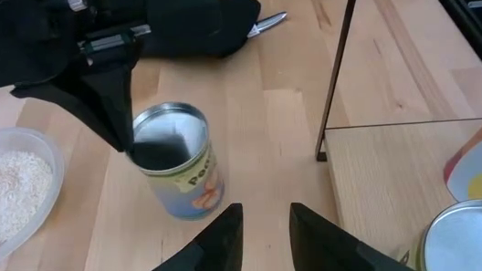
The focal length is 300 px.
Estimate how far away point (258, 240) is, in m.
0.28
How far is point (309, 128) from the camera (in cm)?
34.1
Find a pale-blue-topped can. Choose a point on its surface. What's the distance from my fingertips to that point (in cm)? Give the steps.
Where the fingertips would meet: at (264, 214), depth ≈ 11.0 cm
Pale-blue-topped can: at (172, 154), depth ≈ 22.4 cm
Forward = object depth - fingertip depth = 22.4 - 11.0 = 11.4 cm
Right of the fingertips ≈ -5.9 cm
Down from the fingertips ≈ -2.5 cm
Straight-line distance = √(forward² + right² + down²) = √(11.4² + (-5.9)² + (-2.5)²) = 13.1 cm
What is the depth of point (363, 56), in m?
0.40
